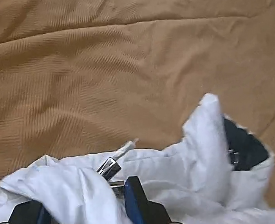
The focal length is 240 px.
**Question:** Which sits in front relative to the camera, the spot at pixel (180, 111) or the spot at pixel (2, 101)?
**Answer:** The spot at pixel (2, 101).

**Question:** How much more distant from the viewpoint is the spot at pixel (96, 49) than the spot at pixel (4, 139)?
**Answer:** 4.0 inches.

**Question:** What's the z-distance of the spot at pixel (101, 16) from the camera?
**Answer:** 13.1 inches.

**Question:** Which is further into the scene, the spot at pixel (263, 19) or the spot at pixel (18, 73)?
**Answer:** The spot at pixel (263, 19).

